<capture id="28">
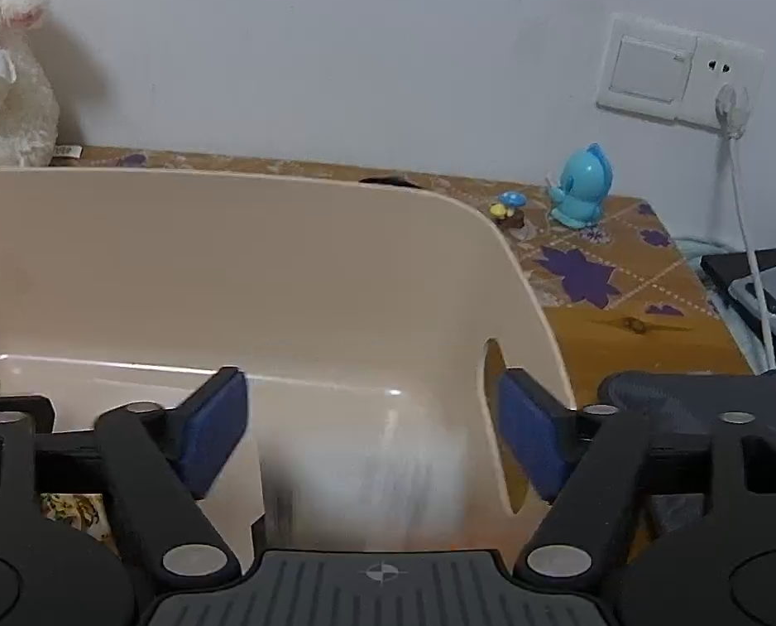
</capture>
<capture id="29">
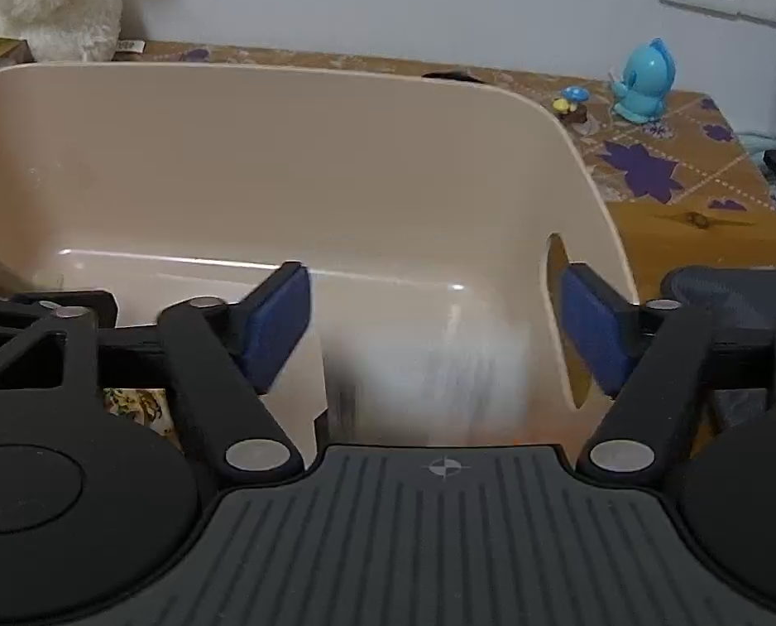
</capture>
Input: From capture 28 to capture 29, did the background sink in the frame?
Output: no
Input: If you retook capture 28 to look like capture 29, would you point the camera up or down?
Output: down
